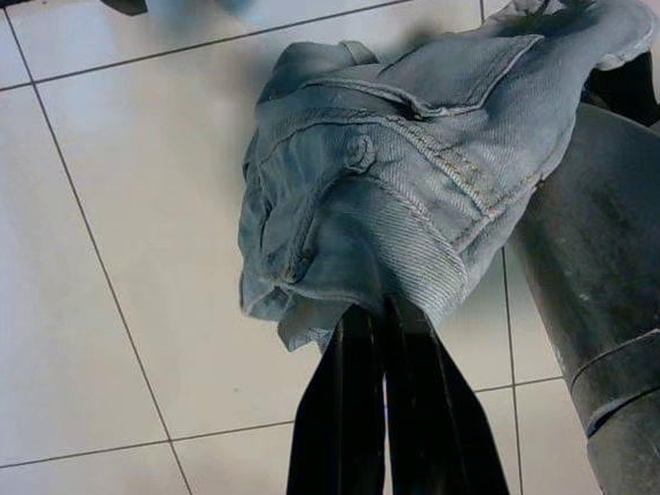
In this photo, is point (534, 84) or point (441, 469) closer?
point (441, 469)

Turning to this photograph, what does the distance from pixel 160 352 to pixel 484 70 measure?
25.86 inches

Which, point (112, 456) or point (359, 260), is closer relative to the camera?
point (359, 260)

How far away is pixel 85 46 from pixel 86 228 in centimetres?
23.2

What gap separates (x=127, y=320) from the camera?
2.284 ft

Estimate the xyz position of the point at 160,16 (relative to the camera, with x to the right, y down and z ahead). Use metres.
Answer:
(-0.194, -0.266, 0.543)

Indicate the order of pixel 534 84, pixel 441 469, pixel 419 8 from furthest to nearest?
1. pixel 419 8
2. pixel 534 84
3. pixel 441 469

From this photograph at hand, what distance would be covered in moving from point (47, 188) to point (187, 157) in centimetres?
19.5

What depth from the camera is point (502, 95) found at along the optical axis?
18.8cm

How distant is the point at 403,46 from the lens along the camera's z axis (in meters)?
0.535

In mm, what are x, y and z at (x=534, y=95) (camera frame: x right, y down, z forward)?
(84, -62, 189)

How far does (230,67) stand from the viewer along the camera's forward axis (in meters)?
0.555

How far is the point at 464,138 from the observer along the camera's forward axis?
0.160m

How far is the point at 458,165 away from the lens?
150 mm

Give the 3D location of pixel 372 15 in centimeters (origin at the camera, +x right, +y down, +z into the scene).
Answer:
(4.9, -26.3, 52.7)

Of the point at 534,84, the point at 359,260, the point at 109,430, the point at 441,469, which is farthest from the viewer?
the point at 109,430

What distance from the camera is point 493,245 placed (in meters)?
0.152

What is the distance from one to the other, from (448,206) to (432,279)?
27 mm

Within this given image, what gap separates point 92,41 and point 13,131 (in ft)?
0.517

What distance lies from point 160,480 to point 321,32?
29.57 inches

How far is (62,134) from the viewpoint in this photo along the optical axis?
597 millimetres

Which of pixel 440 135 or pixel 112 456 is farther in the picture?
pixel 112 456

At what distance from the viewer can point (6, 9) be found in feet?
1.811
